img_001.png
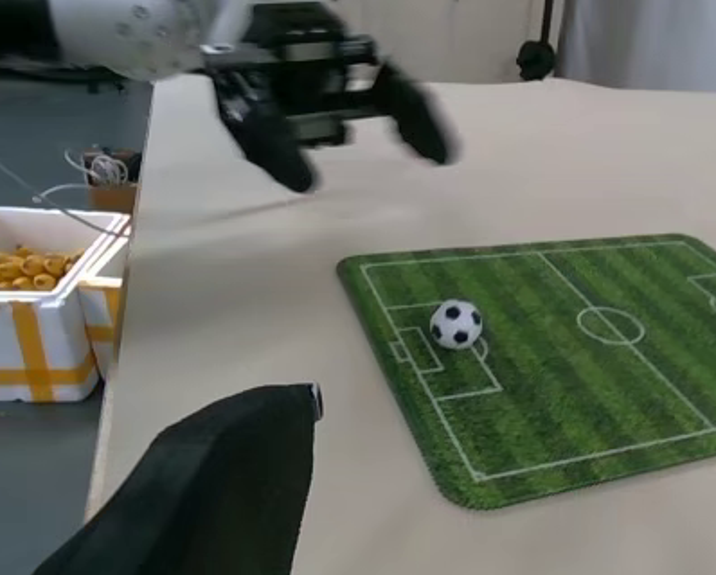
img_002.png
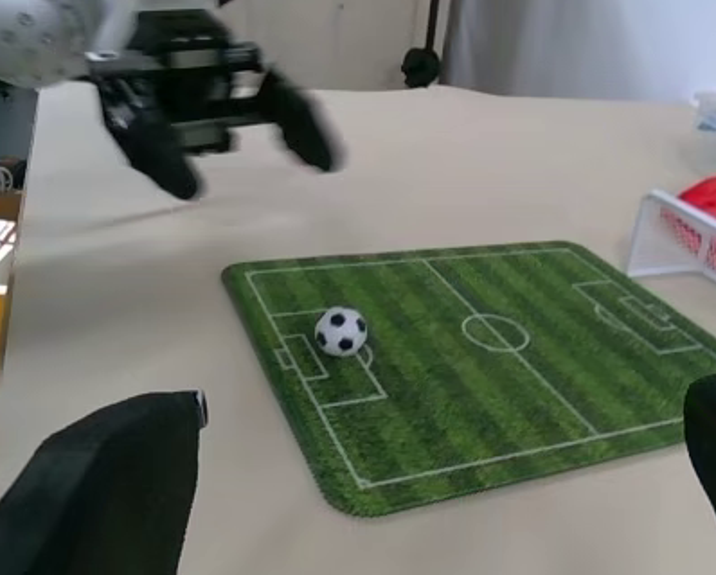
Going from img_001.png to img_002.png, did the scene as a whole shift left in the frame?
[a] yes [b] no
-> a
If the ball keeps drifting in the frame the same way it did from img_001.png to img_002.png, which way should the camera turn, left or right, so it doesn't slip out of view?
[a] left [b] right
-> a
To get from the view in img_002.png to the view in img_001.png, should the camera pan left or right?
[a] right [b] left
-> b
